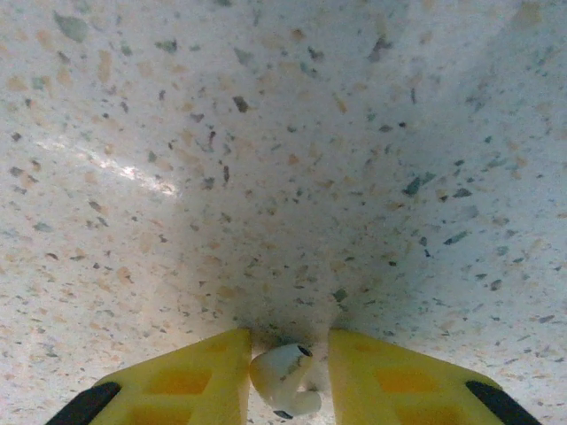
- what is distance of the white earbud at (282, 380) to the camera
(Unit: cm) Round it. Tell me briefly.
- Around 8 cm.
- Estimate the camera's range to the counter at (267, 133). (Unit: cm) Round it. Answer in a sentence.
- The camera is 6 cm from the counter at (267, 133).
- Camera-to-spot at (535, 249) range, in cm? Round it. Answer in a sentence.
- The spot at (535, 249) sits about 7 cm away.
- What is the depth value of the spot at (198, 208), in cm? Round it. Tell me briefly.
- Maybe 7 cm.
